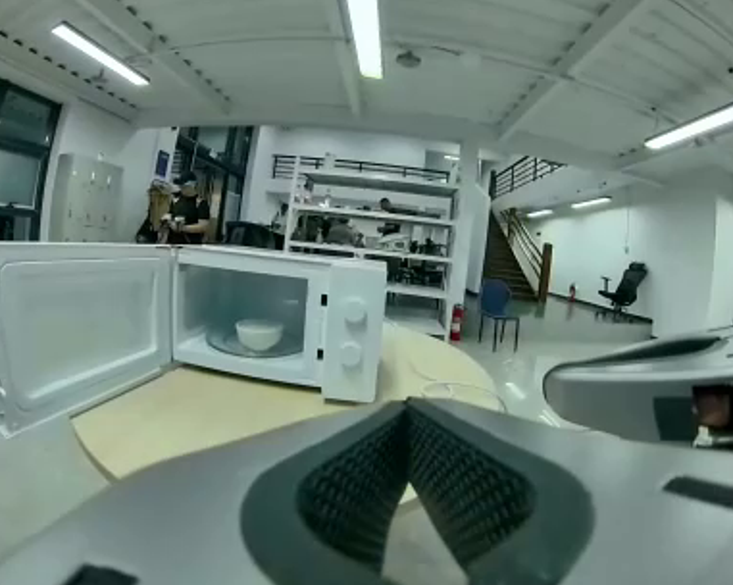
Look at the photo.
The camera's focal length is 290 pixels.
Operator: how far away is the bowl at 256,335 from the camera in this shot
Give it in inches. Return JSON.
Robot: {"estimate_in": 23.7}
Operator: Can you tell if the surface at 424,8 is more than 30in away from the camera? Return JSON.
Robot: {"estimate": true}
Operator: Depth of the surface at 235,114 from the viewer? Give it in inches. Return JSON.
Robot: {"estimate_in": 137.9}
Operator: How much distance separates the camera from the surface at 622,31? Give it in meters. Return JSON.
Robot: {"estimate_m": 1.048}
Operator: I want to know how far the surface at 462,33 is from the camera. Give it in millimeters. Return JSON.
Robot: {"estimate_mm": 1746}
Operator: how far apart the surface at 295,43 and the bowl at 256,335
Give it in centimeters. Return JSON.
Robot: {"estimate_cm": 288.7}
